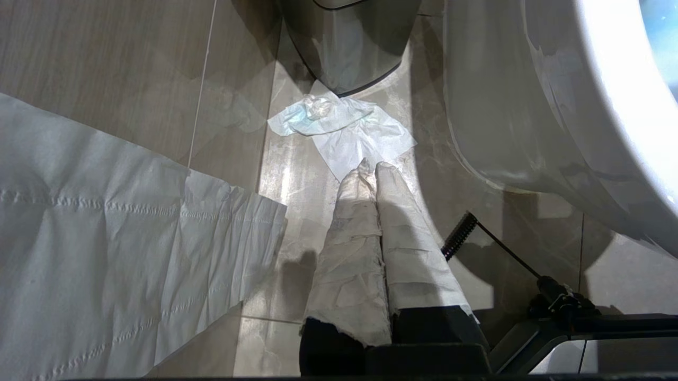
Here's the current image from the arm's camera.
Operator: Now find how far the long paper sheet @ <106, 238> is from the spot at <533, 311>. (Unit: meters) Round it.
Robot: Around 0.63 meters.
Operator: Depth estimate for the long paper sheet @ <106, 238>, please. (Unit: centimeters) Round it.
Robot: Depth: 13 centimeters.
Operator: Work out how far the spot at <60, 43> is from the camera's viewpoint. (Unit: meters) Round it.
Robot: Estimated at 0.22 meters.
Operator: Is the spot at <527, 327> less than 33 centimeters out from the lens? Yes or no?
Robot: No.
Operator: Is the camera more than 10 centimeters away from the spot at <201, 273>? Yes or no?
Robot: Yes.
